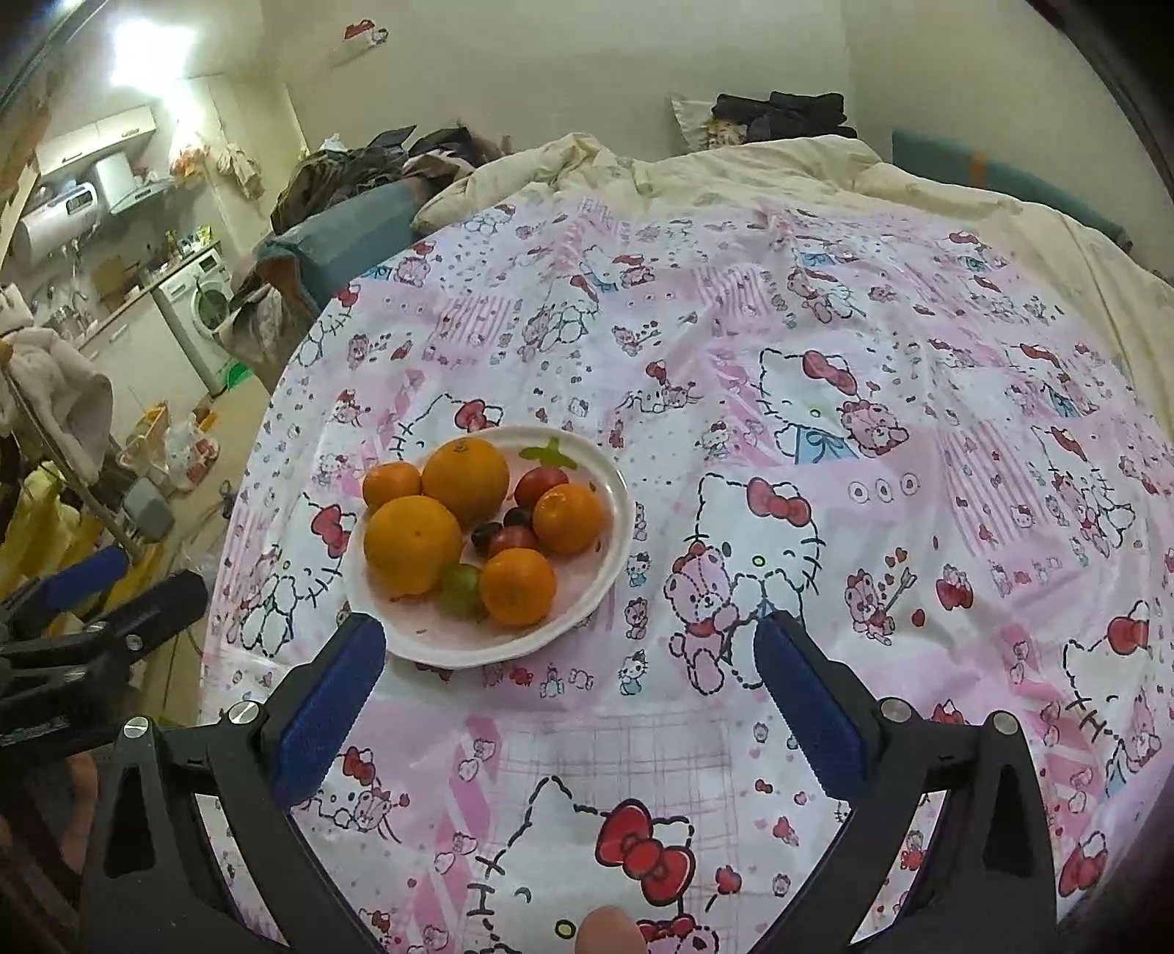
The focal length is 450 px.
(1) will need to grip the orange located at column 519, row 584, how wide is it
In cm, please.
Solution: 4.3 cm
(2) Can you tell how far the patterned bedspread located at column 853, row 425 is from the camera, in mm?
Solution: 294 mm
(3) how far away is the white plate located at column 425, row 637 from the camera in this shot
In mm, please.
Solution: 254 mm
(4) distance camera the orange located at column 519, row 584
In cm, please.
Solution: 24.1 cm
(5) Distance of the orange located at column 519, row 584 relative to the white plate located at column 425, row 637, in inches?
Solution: 2.8 in
